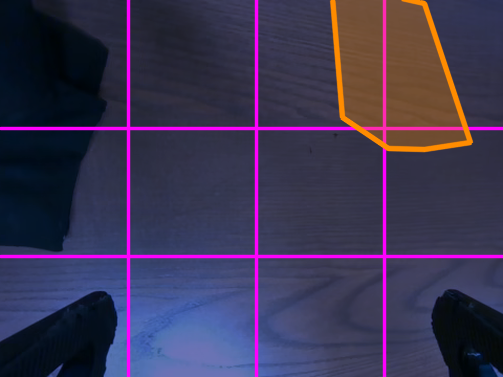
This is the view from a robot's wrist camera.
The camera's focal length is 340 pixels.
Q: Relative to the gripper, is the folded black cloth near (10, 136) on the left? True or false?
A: True
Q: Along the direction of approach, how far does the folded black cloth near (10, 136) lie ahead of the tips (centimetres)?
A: 16.1 centimetres
